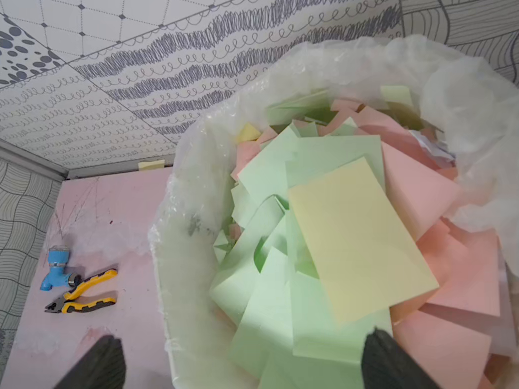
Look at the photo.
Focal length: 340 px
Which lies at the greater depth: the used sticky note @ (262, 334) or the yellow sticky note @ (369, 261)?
used sticky note
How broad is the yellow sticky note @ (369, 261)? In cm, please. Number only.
5.1
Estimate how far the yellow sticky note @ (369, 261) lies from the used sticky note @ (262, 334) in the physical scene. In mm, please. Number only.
79
